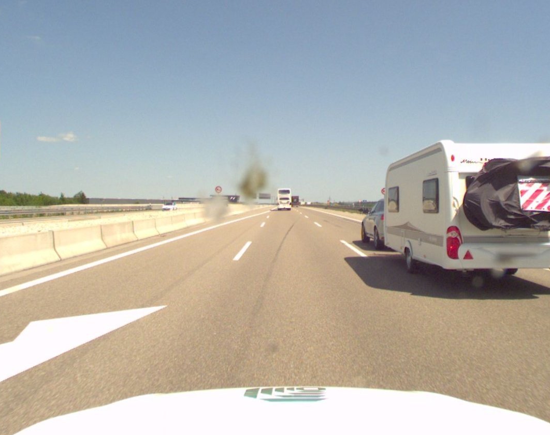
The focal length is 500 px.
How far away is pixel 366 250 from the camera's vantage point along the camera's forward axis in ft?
51.0

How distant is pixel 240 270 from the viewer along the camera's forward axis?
11148 millimetres

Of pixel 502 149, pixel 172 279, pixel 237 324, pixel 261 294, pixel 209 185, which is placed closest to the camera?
pixel 237 324

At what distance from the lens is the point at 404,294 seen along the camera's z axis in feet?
26.7

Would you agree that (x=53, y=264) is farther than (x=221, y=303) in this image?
Yes

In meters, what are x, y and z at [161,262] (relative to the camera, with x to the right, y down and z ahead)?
(-2.88, 1.10, 12.85)

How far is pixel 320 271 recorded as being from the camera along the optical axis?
10860mm

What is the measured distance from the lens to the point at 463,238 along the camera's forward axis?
7250 mm

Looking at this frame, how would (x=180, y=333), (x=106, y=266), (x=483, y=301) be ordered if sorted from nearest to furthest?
1. (x=180, y=333)
2. (x=483, y=301)
3. (x=106, y=266)

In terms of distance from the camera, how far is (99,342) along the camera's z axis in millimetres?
5595

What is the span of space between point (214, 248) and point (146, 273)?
5.80m

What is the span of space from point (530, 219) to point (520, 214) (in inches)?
5.1

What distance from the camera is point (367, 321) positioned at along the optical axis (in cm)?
637

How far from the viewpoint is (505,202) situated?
6.51 m

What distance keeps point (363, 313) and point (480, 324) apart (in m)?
1.46

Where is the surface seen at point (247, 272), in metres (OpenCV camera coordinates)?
(-0.58, 1.16, 10.88)

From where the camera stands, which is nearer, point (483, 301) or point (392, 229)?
point (483, 301)

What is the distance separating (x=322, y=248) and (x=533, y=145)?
970 cm

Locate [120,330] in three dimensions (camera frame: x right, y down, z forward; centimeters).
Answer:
(-185, 132, 609)

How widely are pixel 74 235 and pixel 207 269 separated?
5555 millimetres

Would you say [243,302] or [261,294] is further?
[261,294]

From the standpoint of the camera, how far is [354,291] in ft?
27.4

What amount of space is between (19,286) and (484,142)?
8.18 m
